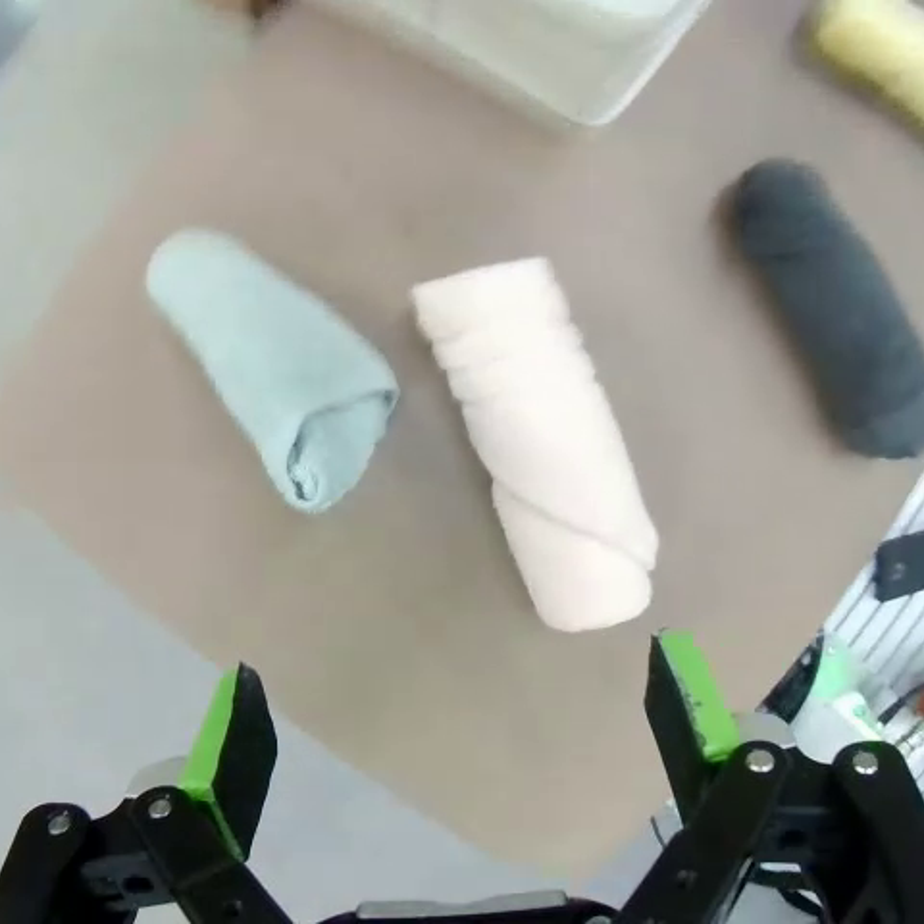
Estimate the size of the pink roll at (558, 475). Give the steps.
Real size ~ 21.3 cm
Edge pixels: (475, 271), (619, 622)
Size in the image = sqrt((619 - 475)**2 + (622 - 271)**2) = 379 px
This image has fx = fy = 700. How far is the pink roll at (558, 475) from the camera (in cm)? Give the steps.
Distance from the camera = focal length * real size / size in the image = 700 * 21.3 / 379 = 39.3 cm
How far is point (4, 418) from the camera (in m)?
0.470
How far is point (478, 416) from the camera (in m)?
0.386
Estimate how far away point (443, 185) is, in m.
0.430
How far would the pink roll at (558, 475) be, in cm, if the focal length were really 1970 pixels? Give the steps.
Distance from the camera = focal length * real size / size in the image = 1970 * 21.3 / 379 = 110.7 cm
